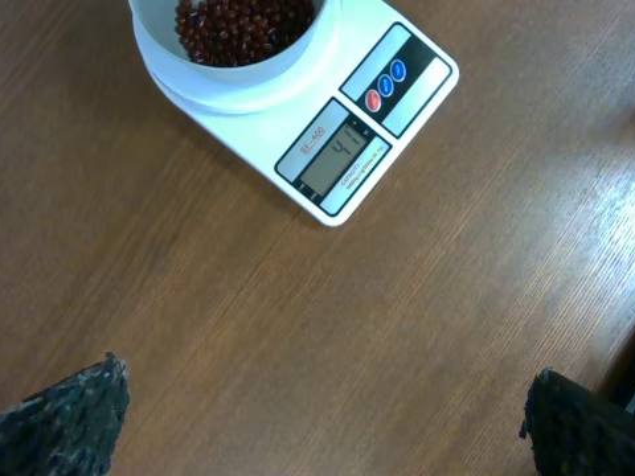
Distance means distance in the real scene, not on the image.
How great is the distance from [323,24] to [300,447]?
0.956ft

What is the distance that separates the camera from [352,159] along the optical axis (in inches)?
11.94

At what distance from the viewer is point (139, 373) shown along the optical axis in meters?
0.31

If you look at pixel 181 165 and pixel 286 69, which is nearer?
pixel 286 69

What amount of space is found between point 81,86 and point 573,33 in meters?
0.38

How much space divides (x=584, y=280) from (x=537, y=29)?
0.20 metres

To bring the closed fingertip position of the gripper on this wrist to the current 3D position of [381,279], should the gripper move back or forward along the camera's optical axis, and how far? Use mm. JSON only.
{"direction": "forward", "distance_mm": 215}

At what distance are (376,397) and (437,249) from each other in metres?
0.12

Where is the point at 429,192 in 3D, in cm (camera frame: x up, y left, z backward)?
(3.4, -8.3, -31.6)

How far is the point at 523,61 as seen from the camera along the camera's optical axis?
324 mm

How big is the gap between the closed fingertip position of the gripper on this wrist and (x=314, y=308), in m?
0.22

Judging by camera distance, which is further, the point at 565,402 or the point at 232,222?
the point at 232,222

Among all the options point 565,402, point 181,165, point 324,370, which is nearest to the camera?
point 565,402

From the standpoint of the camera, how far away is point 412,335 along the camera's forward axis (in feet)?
1.00

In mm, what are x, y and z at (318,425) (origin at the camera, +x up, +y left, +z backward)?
(-132, -1, -302)

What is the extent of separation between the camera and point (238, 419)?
0.998 ft

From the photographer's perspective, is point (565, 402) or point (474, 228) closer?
point (565, 402)

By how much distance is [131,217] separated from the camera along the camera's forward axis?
0.32 metres

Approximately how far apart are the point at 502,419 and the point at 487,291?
91mm

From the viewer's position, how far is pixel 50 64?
339mm

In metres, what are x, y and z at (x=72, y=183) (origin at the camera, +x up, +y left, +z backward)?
(0.041, 0.184, -0.328)

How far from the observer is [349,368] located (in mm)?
305

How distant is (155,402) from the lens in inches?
12.12

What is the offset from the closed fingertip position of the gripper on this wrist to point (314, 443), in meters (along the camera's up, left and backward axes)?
(-0.111, 0.005, -0.205)

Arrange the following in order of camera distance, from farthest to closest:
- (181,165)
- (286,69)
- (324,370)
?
1. (181,165)
2. (324,370)
3. (286,69)

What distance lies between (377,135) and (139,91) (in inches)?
7.31

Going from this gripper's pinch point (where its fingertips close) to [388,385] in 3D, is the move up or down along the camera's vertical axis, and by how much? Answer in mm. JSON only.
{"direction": "down", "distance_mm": 71}
